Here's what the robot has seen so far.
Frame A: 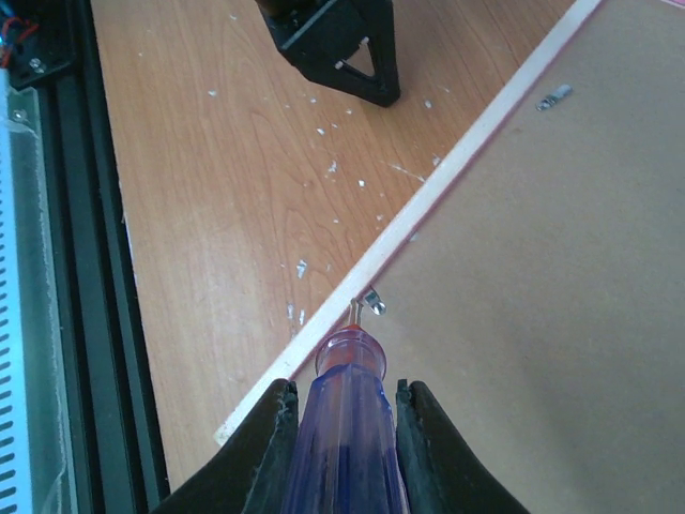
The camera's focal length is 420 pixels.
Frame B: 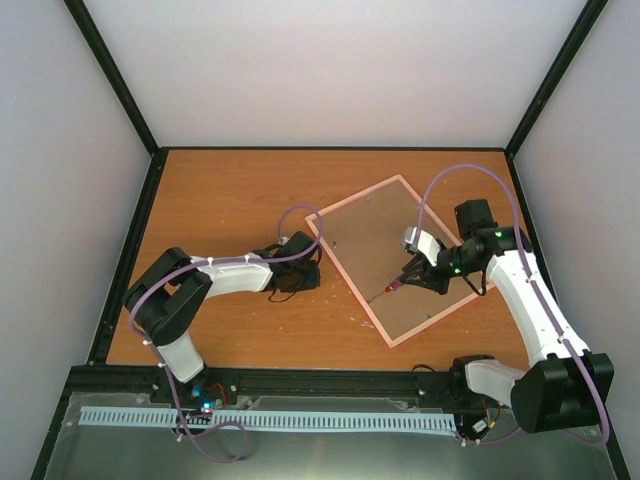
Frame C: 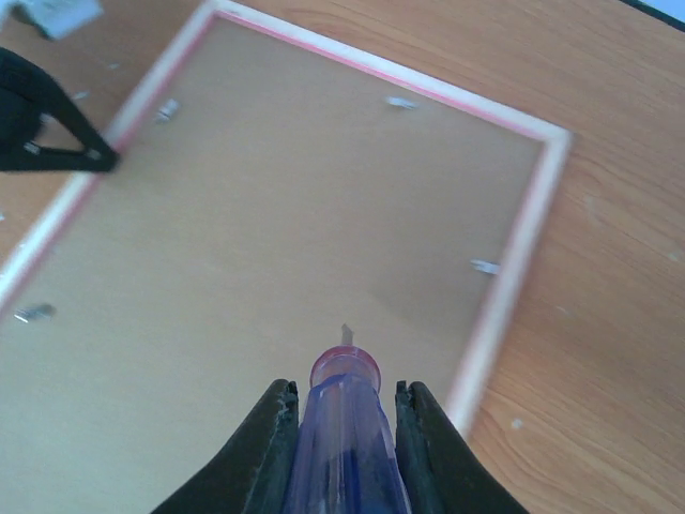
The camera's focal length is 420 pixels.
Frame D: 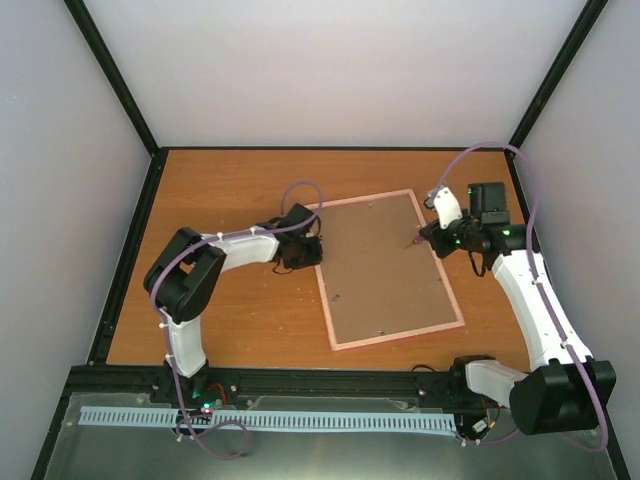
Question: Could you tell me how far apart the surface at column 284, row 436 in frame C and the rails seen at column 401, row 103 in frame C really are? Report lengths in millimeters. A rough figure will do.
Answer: 330 millimeters

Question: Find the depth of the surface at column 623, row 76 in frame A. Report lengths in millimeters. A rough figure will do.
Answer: 283 millimeters

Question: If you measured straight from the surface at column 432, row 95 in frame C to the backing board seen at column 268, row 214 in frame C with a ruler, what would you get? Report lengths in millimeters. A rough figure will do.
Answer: 173 millimeters

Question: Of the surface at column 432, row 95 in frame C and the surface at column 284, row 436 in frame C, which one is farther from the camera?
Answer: The surface at column 432, row 95 in frame C

